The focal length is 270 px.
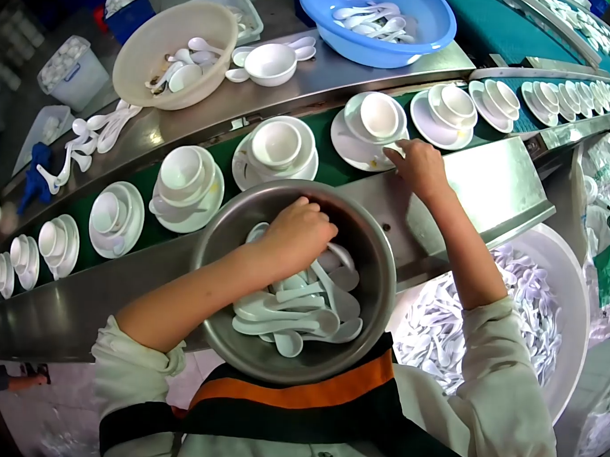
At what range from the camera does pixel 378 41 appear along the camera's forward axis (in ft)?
1.341

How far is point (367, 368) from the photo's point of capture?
26.0cm

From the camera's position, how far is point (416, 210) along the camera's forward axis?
0.422m

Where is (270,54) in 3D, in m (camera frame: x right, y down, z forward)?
(-0.069, -0.345, 0.460)

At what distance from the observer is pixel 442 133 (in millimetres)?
479

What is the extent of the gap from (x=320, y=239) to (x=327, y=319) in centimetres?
11.4

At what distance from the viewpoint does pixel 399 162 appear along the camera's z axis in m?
0.399

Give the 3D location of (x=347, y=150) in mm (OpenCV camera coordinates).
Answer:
(76, -140, 472)

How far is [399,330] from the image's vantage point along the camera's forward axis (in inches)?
29.75

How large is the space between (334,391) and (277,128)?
15.61 inches

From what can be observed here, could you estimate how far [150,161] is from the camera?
0.498 metres

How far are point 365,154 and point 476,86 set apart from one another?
0.362m

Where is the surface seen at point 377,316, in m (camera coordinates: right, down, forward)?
(0.086, 0.105, 0.307)

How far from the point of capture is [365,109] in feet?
1.384

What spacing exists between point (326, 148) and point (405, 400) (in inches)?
17.16

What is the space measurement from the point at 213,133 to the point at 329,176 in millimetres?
247

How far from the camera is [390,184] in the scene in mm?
477
